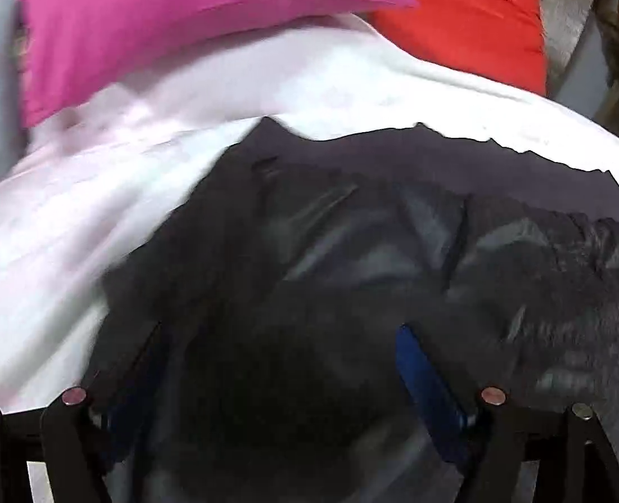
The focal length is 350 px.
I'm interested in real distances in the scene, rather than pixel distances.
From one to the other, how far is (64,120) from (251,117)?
0.681ft

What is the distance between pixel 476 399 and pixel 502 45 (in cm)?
64.0

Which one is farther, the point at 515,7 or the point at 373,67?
the point at 515,7

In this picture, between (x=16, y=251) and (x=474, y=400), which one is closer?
(x=474, y=400)

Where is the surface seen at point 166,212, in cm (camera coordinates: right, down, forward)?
(-9.8, -2.6, 22.2)

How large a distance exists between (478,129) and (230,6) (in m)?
0.28

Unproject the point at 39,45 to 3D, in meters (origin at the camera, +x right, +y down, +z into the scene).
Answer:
(-0.183, -0.141, 0.150)

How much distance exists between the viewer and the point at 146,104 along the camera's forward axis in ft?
0.95

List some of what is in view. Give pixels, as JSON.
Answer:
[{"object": "dark garment", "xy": [391, 241]}]

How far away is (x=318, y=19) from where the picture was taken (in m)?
0.31

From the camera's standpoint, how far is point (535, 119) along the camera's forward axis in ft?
1.23

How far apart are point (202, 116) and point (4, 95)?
22.3 cm

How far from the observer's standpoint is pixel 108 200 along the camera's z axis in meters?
0.22

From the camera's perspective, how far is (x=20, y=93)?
247mm

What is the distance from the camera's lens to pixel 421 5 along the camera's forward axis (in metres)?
0.45

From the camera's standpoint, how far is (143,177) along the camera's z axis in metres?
0.24

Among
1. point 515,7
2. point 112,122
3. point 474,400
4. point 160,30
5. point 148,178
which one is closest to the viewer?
point 474,400

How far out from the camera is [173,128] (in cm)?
29.2
